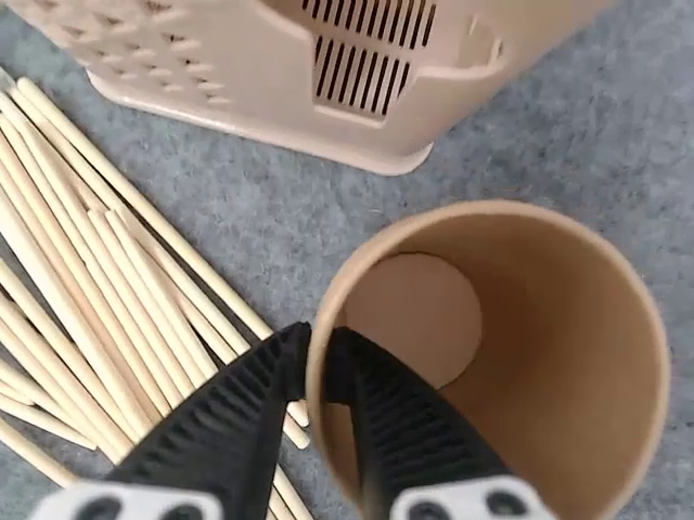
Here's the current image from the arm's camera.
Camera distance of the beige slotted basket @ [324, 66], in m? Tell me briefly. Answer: It's roughly 0.20 m from the lens.
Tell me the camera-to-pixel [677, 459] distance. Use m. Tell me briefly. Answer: Close to 0.22 m.
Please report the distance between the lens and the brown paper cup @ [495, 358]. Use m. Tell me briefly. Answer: About 0.18 m from the camera.
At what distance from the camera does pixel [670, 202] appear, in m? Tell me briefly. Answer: Looks like 0.22 m.
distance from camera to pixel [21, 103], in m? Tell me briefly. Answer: Pixel [21, 103] sits about 0.19 m away.
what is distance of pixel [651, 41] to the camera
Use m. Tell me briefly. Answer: Approximately 0.22 m.
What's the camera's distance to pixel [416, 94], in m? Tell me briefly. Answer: About 0.12 m.
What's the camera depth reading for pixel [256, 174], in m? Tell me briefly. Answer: Around 0.20 m.
